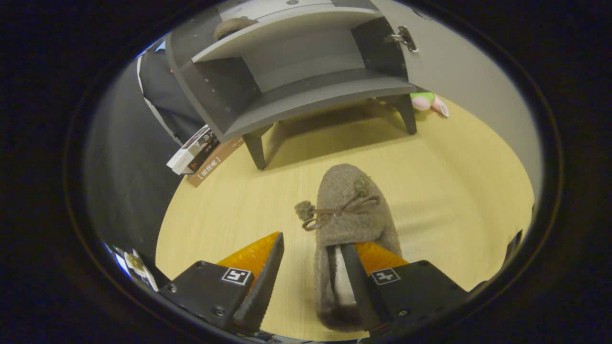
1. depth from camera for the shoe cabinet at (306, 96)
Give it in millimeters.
256 mm
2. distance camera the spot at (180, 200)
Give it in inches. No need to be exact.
16 in
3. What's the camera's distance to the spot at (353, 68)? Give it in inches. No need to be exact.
15 in
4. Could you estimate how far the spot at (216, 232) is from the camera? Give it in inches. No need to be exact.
10 in
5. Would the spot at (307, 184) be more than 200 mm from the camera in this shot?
yes
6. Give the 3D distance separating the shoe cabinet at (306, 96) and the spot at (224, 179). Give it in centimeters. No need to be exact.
34 cm
